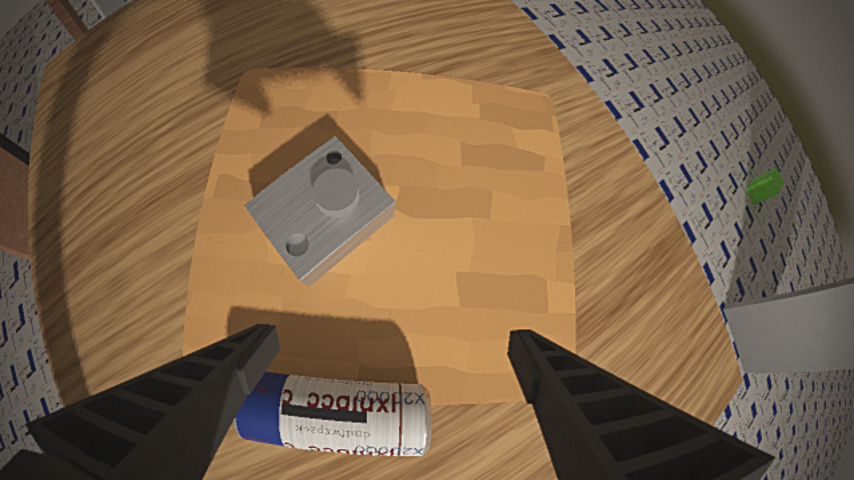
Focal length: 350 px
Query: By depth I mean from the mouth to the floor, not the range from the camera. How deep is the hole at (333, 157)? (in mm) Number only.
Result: 14
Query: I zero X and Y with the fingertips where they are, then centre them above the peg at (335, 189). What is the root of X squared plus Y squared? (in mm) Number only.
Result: 105
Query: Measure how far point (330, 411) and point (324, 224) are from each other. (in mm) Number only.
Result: 127
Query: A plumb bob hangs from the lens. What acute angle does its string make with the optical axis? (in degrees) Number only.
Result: 17
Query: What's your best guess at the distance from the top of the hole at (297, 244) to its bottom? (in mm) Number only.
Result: 9
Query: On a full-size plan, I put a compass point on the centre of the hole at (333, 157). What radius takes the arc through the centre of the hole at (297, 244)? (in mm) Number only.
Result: 72
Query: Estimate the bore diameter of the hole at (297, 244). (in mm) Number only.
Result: 17
